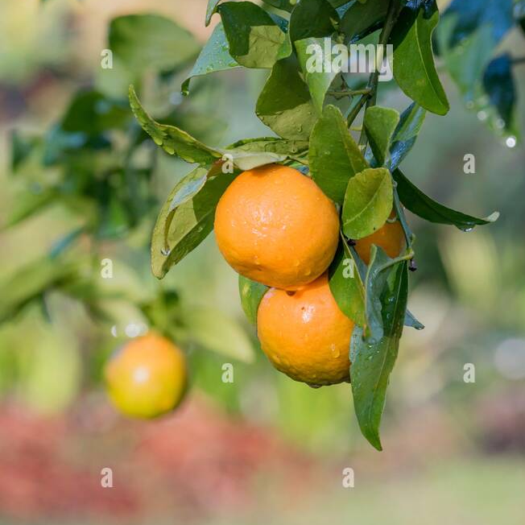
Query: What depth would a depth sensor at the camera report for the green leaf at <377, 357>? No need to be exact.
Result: Approximately 71 centimetres.
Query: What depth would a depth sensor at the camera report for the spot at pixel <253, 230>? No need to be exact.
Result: Approximately 71 centimetres.
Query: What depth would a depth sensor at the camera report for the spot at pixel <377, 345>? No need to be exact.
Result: Approximately 71 centimetres.
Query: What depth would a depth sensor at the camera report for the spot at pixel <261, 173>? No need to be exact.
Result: Approximately 73 centimetres.
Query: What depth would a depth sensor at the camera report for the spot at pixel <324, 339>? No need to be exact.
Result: Approximately 73 centimetres.
